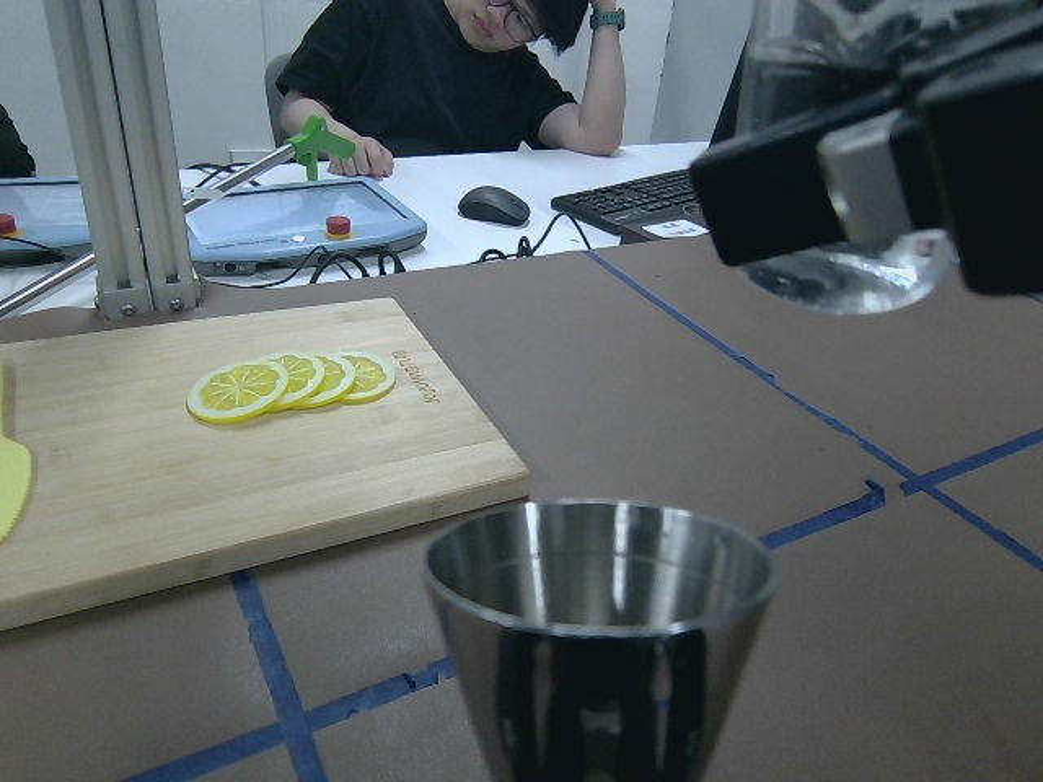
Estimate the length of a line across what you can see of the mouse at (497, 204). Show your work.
True span ≈ 10.0 cm
Edge pixels: (461, 198), (528, 210)
Span in pixels = √((528 − 461)² + (210 − 198)²) = 68 px
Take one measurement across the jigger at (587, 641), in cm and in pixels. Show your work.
True span ≈ 4.5 cm
Edge pixels: (447, 641), (752, 641)
Span in pixels = 752 − 447 = 305 px
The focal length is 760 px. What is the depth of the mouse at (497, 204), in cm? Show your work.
Depth = focal length × true span ÷ span in pixels = 760 × 10.0 ÷ 68 = 111.8 cm
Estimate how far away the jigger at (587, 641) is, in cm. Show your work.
Depth = focal length × true span ÷ span in pixels = 760 × 4.5 ÷ 305 = 11.2 cm
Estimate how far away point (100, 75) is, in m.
0.468
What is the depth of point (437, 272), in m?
0.682
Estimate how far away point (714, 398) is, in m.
0.547
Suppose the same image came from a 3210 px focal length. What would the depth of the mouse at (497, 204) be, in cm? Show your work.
Depth = focal length × true span ÷ span in pixels = 3210 × 10.0 ÷ 68 = 472.1 cm
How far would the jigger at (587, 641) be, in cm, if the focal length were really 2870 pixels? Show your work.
Depth = focal length × true span ÷ span in pixels = 2870 × 4.5 ÷ 305 = 42.3 cm
